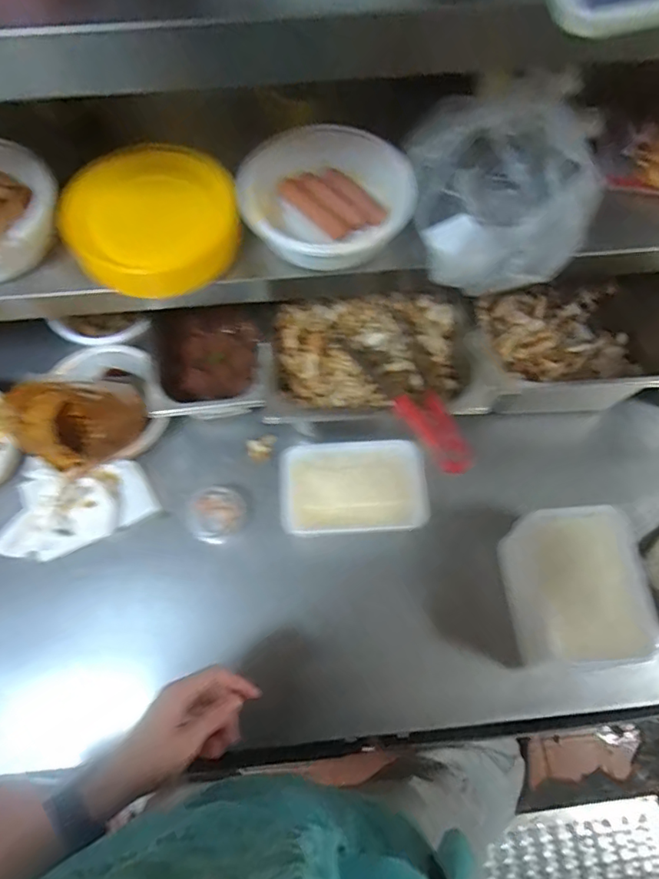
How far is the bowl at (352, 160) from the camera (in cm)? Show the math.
Edges: (235, 195), (417, 195)
Physical size: about 19.1 cm
Size in pixels = 417 - 235 = 182 px
Focal length: about 520 px
Distance = focal length * physical size / size in pixels = 520 * 19.1 / 182 = 54.6 cm
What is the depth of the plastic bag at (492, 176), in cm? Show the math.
Edges: (516, 84), (516, 289)
Physical size: about 20.1 cm
Size in pixels = 289 - 84 = 205 px
Distance = focal length * physical size / size in pixels = 520 * 20.1 / 205 = 51.0 cm
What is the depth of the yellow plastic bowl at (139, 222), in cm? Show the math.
Edges: (57, 225), (241, 225)
Physical size: about 19.1 cm
Size in pixels = 241 - 57 = 184 px
Distance = focal length * physical size / size in pixels = 520 * 19.1 / 184 = 54.0 cm
